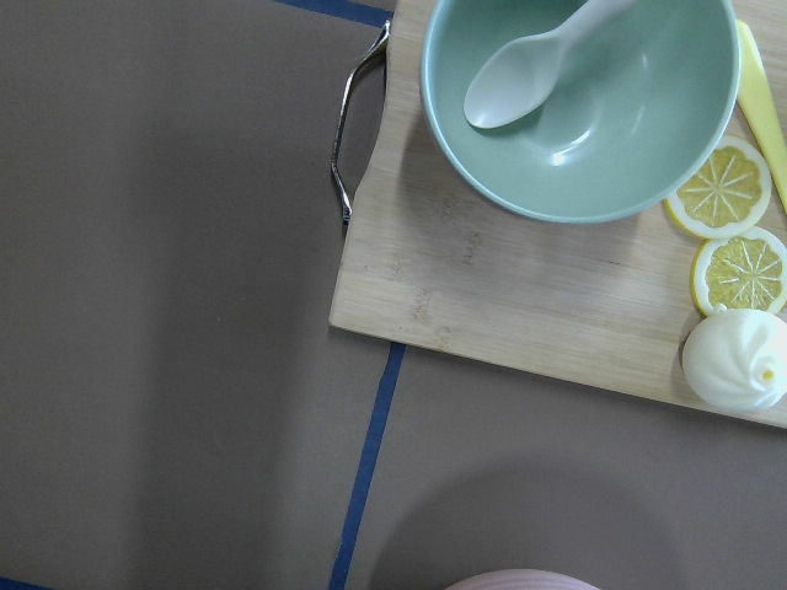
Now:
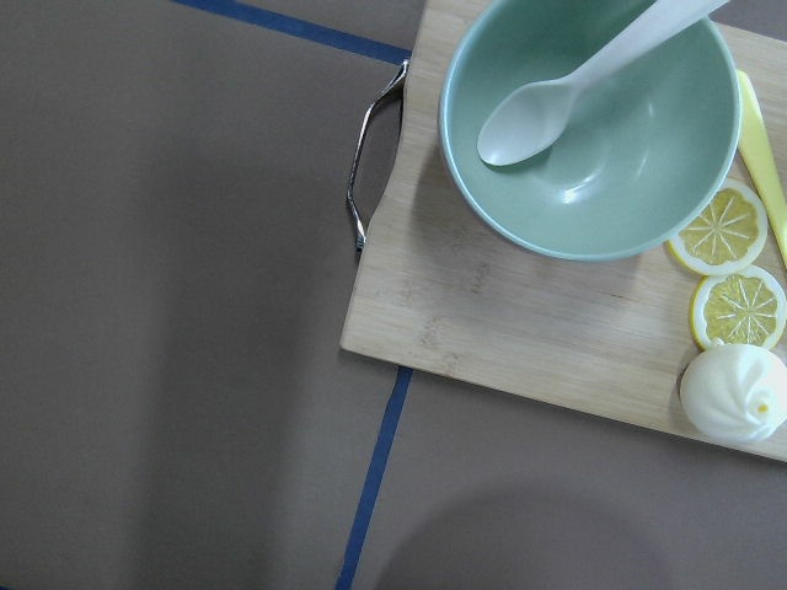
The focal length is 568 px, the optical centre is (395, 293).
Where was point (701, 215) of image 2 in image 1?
[701, 175]
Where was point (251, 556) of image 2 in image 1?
[246, 539]
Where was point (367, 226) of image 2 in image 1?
[352, 198]
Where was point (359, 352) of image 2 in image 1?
[349, 328]
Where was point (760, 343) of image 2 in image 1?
[765, 308]
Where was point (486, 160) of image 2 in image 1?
[473, 123]
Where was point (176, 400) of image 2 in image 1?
[163, 383]
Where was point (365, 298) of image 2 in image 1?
[353, 272]
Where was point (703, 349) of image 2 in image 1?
[706, 316]
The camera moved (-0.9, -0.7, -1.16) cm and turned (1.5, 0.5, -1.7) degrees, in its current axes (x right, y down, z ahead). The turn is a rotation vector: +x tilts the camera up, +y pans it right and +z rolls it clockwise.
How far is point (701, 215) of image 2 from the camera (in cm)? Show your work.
In image 1: (701, 175)
Lens distortion: small
With the camera's turn undone = (701, 175) rotated by (-1.5, -0.5, 1.7) degrees = (696, 200)
Disparity in y = 200 − 215 = -15 px
Pixels from centre = 200 − 293 = -93 px
Depth = (focal length × move down − pixels from centre × move ahead) ÷ disparity = (568 × (-0.7) − (-93) × (-1.16)) ÷ (-15) = (-397.6 − 107.88) ÷ (-15) = -505.48 ÷ (-15) = 33.7 cm
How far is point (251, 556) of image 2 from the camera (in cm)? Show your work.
In image 1: (246, 539)
Lens distortion: small
With the camera's turn undone = (246, 539) rotated by (-1.5, -0.5, 1.7) degrees = (231, 553)
Disparity in x = 231 − 251 = -20 px
Pixels from centre = 231 − 395 = -164 px
Depth = (focal length × move right − pixels from centre × move ahead) ÷ disparity = (568 × (-0.9) − (-164) × (-1.16)) ÷ (-20) = (-511.2 − 190.24) ÷ (-20) = -701.44 ÷ (-20) = 35.1 cm
